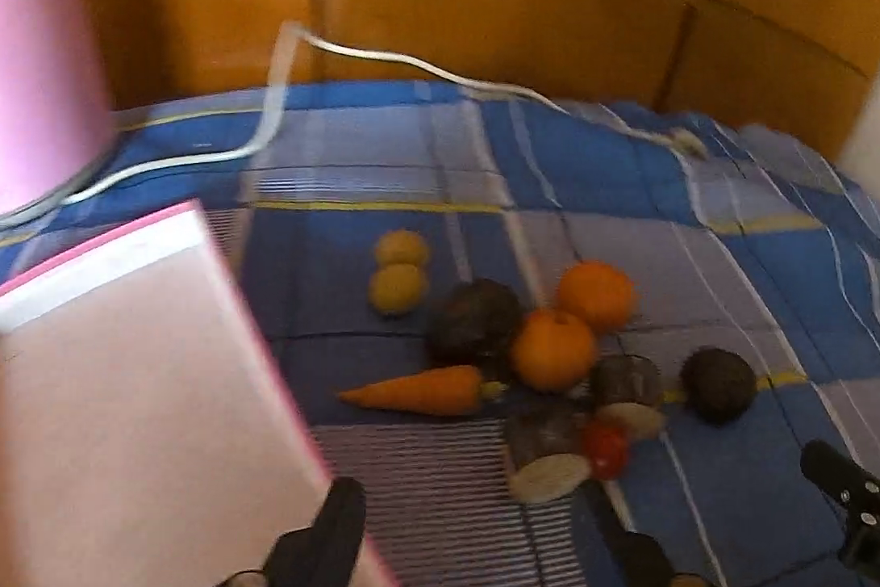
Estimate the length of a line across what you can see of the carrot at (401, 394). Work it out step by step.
Actual size ≈ 6.1 cm
Endpoints: (343, 400), (481, 388)
Size in the image = sqrt((481 - 343)^2 + (400 - 388)^2) = 139 px
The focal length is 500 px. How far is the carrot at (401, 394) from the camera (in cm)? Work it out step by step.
Distance from the camera = focal length * actual size / size in the image = 500 * 6.1 / 139 = 21.9 cm
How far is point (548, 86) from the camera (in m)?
0.48
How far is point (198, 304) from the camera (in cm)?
22.7
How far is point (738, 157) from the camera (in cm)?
47.2
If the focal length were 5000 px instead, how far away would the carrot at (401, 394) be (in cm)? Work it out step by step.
Distance from the camera = focal length * actual size / size in the image = 5000 * 6.1 / 139 = 219.4 cm
